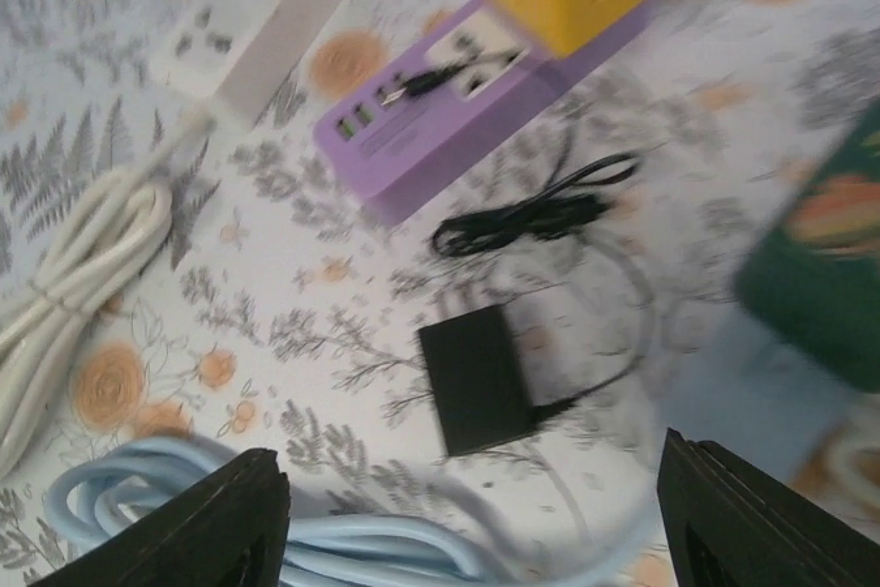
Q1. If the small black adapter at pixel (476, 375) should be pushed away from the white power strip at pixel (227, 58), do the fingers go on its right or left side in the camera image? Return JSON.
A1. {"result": "left"}

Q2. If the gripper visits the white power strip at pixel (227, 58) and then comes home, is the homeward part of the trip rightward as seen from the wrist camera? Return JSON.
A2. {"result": "yes"}

